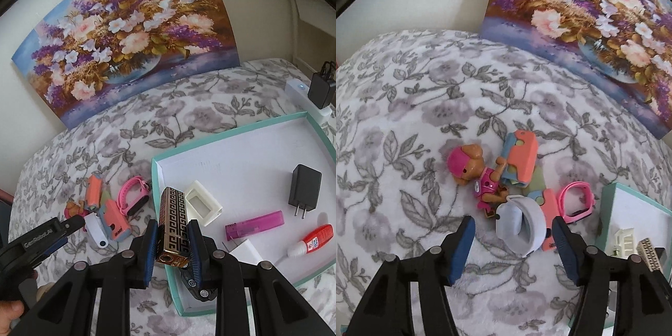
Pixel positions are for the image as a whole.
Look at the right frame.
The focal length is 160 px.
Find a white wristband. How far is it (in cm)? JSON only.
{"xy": [522, 229], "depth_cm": 15.5}
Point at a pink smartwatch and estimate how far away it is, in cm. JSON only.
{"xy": [578, 202], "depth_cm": 20.8}
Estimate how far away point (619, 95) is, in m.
0.30
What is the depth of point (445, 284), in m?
0.06
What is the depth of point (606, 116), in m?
0.28
